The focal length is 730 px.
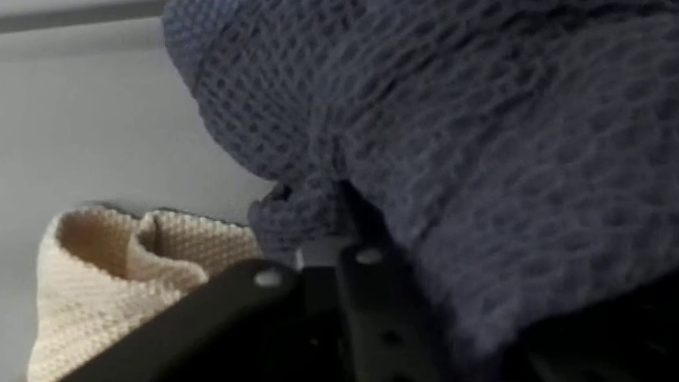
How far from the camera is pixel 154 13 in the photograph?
0.692 feet

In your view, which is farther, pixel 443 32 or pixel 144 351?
pixel 443 32

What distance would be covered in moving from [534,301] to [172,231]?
0.16 metres

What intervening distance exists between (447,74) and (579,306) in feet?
0.14

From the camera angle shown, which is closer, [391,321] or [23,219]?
[391,321]

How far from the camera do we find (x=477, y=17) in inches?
4.92

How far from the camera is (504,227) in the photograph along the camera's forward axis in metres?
0.12

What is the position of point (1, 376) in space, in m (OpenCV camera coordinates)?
(-0.138, 0.076, 0.286)

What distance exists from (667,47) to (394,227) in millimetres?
51

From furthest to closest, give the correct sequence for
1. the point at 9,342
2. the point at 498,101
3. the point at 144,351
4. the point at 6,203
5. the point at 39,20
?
the point at 9,342, the point at 6,203, the point at 39,20, the point at 498,101, the point at 144,351

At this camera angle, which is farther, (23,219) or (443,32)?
(23,219)

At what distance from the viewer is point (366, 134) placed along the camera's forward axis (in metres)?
0.13

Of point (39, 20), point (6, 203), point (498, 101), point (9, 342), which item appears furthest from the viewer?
point (9, 342)

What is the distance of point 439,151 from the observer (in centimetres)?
12.5

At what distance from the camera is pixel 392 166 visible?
0.13 m

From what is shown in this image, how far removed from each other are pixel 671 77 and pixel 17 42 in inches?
7.19

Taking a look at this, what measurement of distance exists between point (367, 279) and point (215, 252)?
13.7cm

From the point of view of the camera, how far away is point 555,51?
0.12 m

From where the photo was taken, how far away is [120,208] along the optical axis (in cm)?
24.7

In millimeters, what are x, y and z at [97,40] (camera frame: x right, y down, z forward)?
(-75, -47, 216)

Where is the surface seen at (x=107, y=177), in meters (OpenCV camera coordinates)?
(-0.079, -0.004, 0.241)

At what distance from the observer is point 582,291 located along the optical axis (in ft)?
0.36
